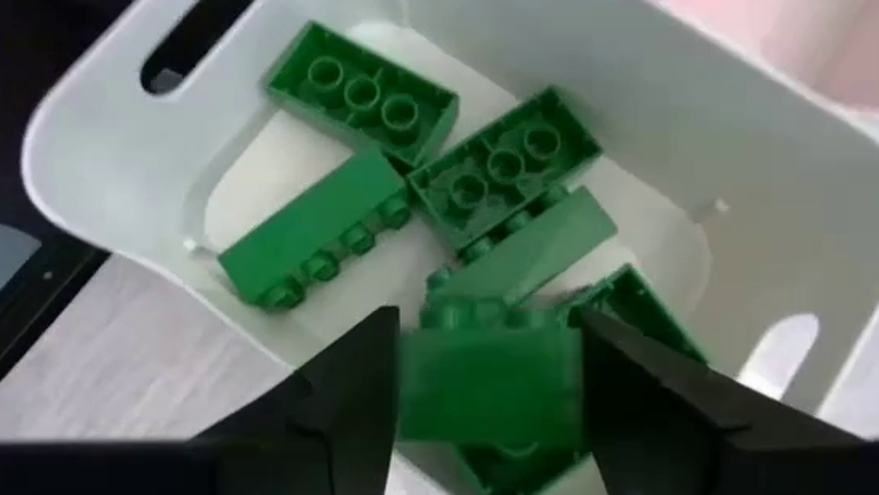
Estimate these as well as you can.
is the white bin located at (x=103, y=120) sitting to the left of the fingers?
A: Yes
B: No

A: Yes

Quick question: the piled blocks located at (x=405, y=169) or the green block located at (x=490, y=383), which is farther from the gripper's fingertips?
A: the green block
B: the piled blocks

B: the piled blocks

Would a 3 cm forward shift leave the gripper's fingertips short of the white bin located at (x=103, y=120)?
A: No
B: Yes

B: Yes

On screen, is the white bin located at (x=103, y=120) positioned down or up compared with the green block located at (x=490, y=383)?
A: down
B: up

B: up

